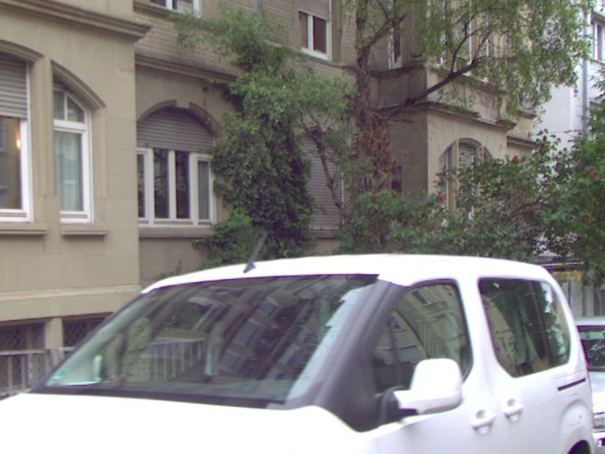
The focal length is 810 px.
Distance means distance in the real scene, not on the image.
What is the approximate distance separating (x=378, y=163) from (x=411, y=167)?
365 centimetres

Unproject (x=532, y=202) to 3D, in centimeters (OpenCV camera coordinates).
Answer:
(375, -37, 1454)

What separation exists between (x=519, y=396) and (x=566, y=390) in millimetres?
755

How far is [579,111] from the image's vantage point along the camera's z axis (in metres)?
27.6

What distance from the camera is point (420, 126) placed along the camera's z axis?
563 inches

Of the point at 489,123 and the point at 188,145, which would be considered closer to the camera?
the point at 188,145

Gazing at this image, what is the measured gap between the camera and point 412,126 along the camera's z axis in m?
17.8

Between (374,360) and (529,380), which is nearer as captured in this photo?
(374,360)

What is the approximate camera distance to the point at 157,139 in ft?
42.1

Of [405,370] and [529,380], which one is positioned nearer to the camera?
[405,370]

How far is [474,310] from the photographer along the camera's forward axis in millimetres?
3979

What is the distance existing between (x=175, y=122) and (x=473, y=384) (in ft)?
33.3

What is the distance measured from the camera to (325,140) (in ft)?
44.9

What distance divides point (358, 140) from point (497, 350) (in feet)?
34.5

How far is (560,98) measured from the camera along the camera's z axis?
2764cm

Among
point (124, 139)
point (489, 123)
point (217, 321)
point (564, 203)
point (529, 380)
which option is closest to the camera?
point (529, 380)

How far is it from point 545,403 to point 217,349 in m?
1.79

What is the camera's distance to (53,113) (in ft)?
32.2

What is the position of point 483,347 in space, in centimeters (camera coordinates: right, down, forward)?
(82, 55, 395)

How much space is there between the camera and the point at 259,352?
5.10 metres

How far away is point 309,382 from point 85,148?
5975mm

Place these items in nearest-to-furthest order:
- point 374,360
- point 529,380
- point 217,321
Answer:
point 374,360
point 529,380
point 217,321

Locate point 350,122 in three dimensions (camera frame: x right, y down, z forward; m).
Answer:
(0.72, -1.60, 13.63)
